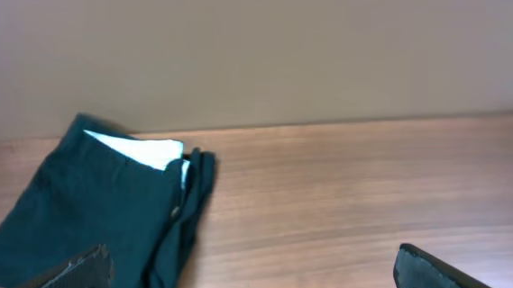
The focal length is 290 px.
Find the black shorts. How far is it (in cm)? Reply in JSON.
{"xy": [102, 216], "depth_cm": 42.3}
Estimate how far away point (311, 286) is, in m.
0.399
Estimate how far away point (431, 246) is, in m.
0.433
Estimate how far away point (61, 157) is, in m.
0.459
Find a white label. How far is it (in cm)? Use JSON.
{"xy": [142, 149], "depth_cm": 48.9}
